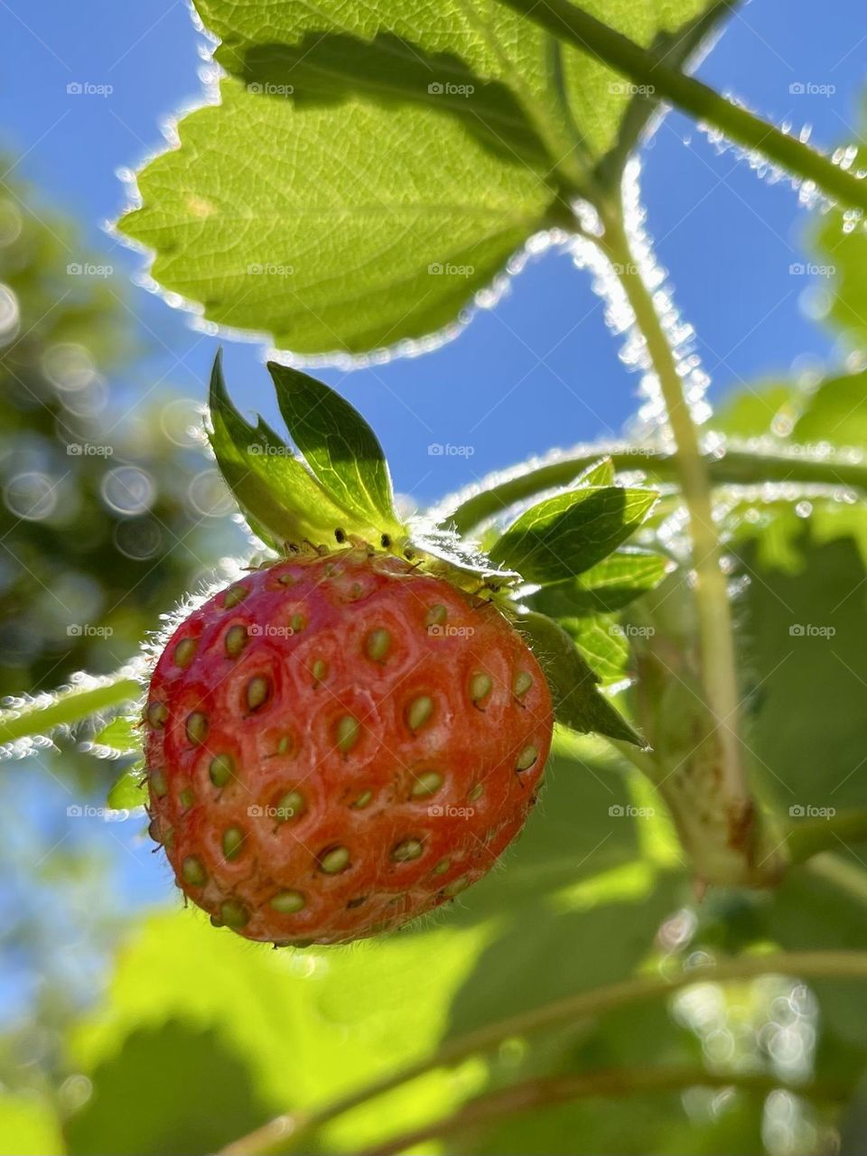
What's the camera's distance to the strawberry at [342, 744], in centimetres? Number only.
9.2

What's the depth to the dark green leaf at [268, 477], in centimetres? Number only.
9.7

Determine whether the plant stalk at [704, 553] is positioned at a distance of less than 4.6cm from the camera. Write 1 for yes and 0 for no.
0

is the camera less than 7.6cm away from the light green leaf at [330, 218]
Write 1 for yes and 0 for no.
0

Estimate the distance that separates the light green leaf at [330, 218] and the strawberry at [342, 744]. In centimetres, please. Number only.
3.9

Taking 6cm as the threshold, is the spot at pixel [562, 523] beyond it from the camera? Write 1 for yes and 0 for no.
1

